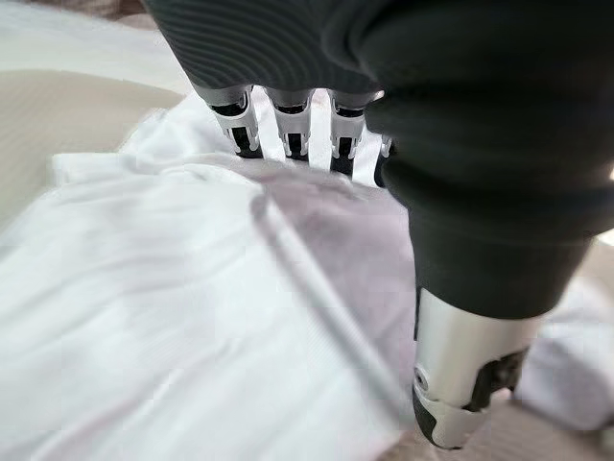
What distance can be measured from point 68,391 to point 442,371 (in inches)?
4.00

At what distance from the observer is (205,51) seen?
0.071 m

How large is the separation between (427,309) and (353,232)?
0.070 metres

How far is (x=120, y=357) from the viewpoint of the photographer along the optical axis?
0.299ft

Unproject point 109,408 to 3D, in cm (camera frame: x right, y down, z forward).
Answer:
(-5.7, 4.5, 8.4)

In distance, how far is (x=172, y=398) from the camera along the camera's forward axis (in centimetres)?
8.7

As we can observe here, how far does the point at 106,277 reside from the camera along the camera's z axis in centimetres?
10.7

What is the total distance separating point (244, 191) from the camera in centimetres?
14.4

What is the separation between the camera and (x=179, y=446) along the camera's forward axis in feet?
0.265

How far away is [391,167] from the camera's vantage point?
6.0 cm

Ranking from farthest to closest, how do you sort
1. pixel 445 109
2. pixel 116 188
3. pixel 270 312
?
pixel 116 188 → pixel 270 312 → pixel 445 109

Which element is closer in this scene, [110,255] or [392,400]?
[392,400]

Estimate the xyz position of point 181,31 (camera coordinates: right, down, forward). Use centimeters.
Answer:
(-3.0, -4.7, 6.7)

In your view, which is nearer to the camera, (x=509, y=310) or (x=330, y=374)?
(x=509, y=310)

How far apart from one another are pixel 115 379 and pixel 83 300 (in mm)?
31

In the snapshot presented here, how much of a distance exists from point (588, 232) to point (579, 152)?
0.014 m

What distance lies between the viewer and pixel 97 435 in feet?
0.266

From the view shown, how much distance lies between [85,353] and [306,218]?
9.4 centimetres

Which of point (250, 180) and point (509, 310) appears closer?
point (509, 310)

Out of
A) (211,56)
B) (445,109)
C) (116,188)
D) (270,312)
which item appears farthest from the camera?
(116,188)

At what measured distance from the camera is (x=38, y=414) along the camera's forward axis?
8.2 centimetres

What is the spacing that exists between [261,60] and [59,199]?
115 millimetres

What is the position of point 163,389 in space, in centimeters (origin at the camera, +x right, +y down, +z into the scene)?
(-4.4, 4.1, 8.8)
